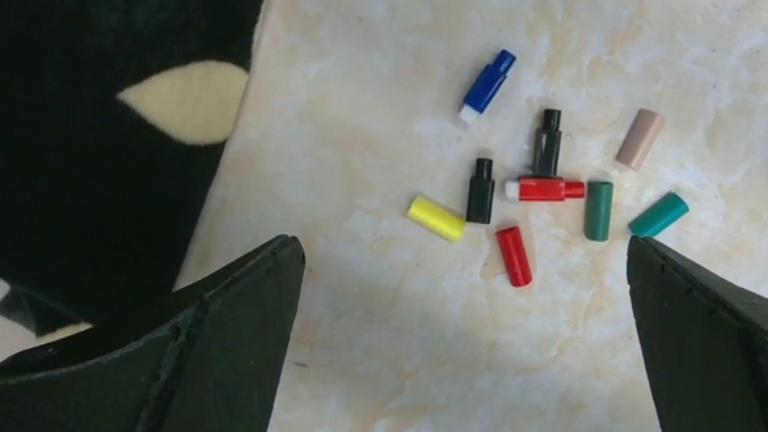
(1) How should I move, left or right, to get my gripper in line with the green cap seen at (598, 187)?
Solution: Right.
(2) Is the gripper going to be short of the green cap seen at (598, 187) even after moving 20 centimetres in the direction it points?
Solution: No.
